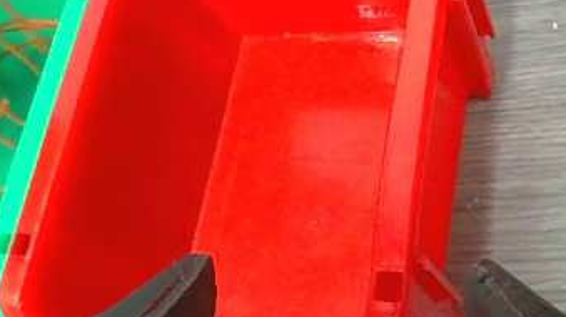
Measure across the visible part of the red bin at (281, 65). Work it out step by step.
Actual size ~ 12.8 cm
Edge pixels: (56, 111), (452, 198)
Size in pixels = sqrt((452 - 56)**2 + (198 - 111)**2) = 405 px
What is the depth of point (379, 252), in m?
0.173
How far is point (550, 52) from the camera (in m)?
0.258
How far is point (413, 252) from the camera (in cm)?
17.2
